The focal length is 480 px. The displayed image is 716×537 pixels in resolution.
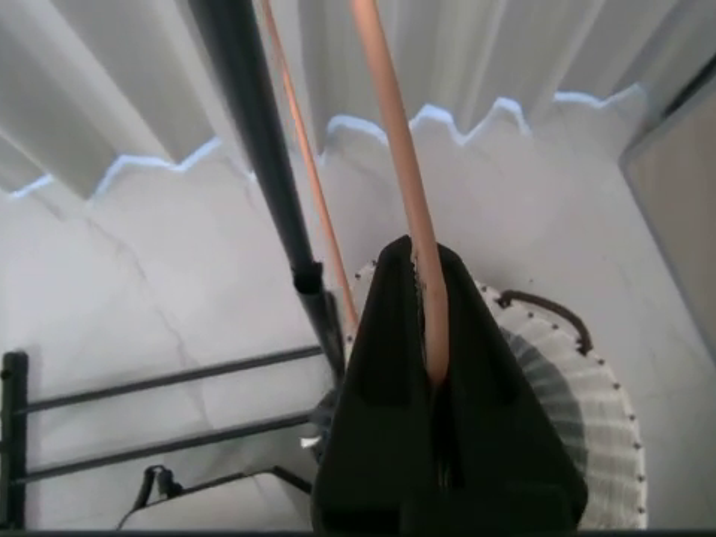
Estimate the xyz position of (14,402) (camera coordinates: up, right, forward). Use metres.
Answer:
(-0.290, -0.745, 1.057)

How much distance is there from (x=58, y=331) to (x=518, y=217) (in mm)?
1157

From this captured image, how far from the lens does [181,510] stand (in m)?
0.758

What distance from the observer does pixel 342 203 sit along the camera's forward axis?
1248 mm

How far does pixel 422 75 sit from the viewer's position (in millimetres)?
1134

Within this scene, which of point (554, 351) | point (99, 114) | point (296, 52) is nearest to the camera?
point (554, 351)

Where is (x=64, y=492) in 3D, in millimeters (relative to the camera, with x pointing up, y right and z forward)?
(-476, -620, 1027)

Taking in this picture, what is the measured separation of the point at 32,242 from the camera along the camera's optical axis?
3.956ft

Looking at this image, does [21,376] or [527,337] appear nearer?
[527,337]

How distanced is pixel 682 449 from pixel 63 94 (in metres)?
1.559

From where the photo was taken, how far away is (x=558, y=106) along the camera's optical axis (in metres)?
1.339

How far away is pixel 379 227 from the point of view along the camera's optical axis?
1232 millimetres

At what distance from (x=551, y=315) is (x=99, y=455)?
0.975m

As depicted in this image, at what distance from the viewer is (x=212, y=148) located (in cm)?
127.4

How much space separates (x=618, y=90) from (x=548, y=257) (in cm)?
55.9

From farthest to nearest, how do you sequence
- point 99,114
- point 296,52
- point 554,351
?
point 99,114 → point 296,52 → point 554,351

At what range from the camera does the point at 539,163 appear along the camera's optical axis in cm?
128.9

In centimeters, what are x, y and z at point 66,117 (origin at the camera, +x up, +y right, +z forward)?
(33.0, -63.4, 106.0)

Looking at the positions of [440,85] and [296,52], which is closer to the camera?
[296,52]

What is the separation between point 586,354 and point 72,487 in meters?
1.055

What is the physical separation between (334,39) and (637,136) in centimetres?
89.2

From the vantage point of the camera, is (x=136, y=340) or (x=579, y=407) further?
(x=136, y=340)

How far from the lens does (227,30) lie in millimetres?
155
